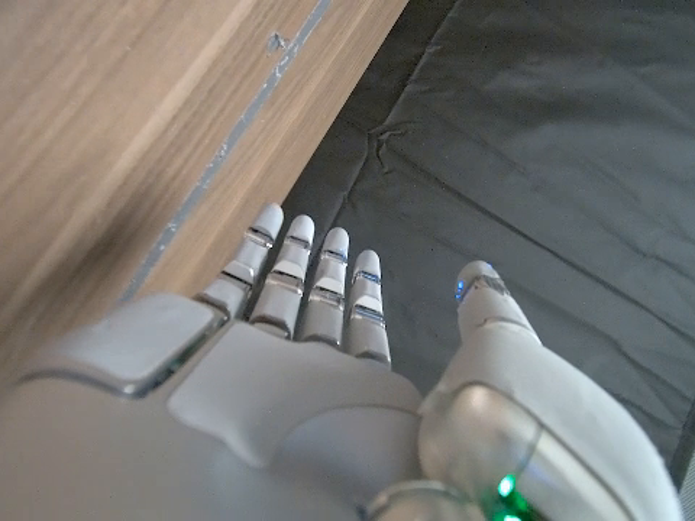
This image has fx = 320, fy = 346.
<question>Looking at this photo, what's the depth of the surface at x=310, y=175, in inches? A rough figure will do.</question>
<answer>23 in</answer>
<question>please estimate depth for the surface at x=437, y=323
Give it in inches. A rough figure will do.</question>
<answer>22 in</answer>
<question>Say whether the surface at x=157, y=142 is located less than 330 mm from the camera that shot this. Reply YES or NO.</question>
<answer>YES</answer>
